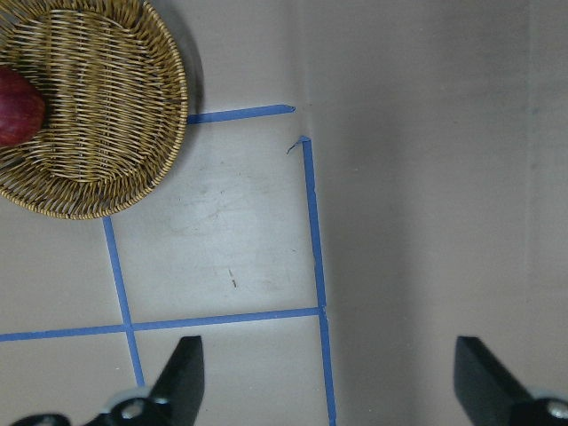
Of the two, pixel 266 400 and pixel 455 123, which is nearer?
pixel 455 123

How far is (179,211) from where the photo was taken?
473 millimetres

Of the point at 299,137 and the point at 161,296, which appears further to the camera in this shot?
the point at 161,296

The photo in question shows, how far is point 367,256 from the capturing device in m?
0.479

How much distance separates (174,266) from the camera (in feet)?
1.602

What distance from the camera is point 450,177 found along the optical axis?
455mm

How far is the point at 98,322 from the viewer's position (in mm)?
508

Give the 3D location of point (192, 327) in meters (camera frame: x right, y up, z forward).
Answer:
(-0.118, -0.142, 0.505)

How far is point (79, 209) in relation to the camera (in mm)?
442

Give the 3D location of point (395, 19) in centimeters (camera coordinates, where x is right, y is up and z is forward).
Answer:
(11.0, 19.8, 42.1)

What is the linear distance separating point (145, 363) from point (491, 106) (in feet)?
1.661

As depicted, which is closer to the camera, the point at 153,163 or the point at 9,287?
the point at 153,163

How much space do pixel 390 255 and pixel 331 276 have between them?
7.3cm

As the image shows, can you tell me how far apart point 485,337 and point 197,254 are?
36.0 cm

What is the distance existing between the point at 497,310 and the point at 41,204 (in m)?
0.531

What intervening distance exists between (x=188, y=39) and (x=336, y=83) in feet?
0.534

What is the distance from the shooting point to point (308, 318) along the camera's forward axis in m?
0.498

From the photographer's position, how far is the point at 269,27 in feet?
1.399

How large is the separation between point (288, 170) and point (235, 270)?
13.4 centimetres

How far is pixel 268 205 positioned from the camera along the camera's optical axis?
0.468 metres

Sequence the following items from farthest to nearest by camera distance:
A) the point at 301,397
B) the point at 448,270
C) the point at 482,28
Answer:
the point at 301,397 → the point at 448,270 → the point at 482,28

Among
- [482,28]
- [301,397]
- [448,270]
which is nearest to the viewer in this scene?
[482,28]

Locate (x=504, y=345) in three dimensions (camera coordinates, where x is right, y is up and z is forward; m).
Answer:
(0.263, -0.162, 0.498)
